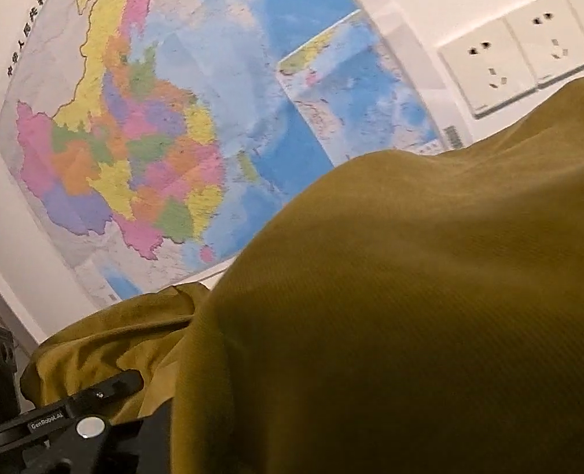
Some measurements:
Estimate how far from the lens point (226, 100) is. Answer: 42.4 centimetres
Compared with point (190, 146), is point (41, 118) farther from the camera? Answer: Yes
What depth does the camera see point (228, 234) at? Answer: 54.3 centimetres
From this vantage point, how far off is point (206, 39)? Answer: 38.9 centimetres
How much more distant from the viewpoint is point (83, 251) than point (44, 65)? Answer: 23.2 centimetres
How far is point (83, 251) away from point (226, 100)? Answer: 53.8 centimetres
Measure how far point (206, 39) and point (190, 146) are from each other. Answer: 15.5 centimetres
